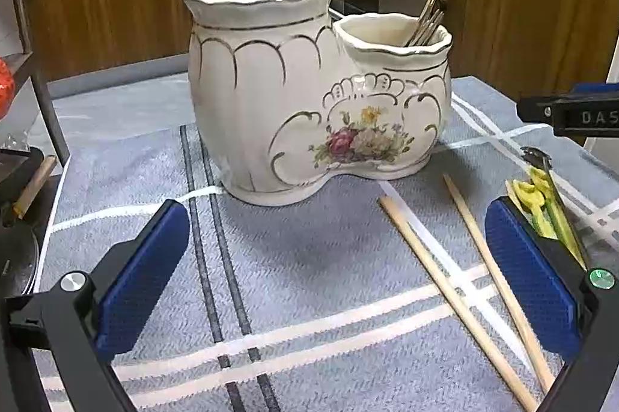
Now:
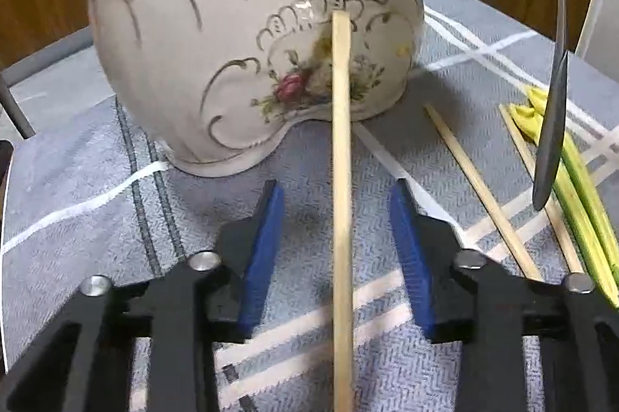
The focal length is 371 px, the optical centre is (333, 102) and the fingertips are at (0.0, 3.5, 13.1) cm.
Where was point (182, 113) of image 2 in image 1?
[256, 146]
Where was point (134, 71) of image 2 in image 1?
[226, 106]
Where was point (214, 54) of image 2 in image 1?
[290, 104]
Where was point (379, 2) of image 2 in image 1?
[417, 85]
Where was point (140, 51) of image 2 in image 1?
[235, 91]
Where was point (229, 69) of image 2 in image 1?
[298, 118]
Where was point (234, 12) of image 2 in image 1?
[310, 75]
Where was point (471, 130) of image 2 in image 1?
[479, 197]
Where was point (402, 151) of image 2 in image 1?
[420, 207]
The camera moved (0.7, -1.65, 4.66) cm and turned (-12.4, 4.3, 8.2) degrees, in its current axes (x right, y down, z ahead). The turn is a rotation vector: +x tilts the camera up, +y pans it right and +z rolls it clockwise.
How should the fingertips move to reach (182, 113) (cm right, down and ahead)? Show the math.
Match in image 1: (256, 146)
Lens distortion: too large to triangulate
Depth by eye ~ 14.4 cm
Right of the camera ~ -6.2 cm
Down from the camera ~ 0.5 cm
Offset = (right, down, depth) - fingertips = (-6.2, 0.5, 14.4) - (0.0, 3.5, 13.1) = (-6.2, -3.0, 1.3) cm
Between the fingers? no
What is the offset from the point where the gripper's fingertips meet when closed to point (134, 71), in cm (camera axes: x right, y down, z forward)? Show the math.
Match in image 1: (226, 106)
Lens distortion: too large to triangulate
Depth by eye ~ 13.0 cm
Right of the camera ~ -7.8 cm
Down from the camera ~ -1.2 cm
Offset = (right, down, depth) - fingertips = (-7.8, -1.2, 13.0) - (0.0, 3.5, 13.1) = (-7.8, -4.7, -0.1) cm
Between the fingers? no
